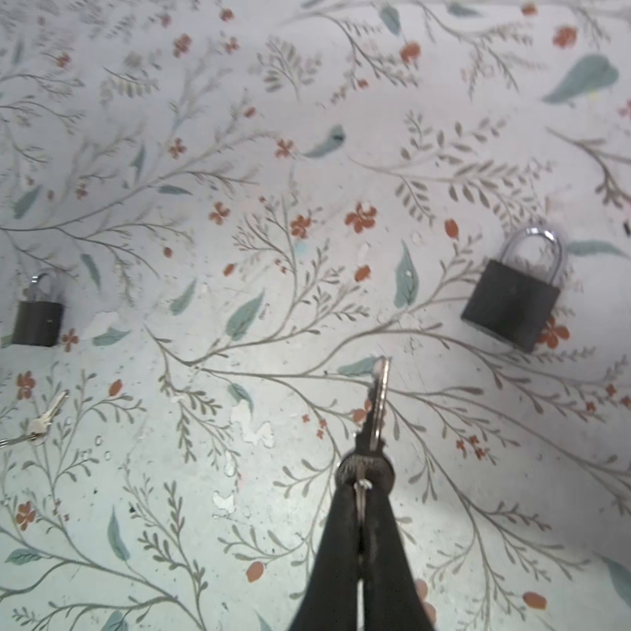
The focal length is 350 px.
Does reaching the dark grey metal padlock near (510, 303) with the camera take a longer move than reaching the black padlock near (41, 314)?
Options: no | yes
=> no
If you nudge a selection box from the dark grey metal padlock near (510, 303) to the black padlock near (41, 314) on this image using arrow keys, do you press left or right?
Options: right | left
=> left
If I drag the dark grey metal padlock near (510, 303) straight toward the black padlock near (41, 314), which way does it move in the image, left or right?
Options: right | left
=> left
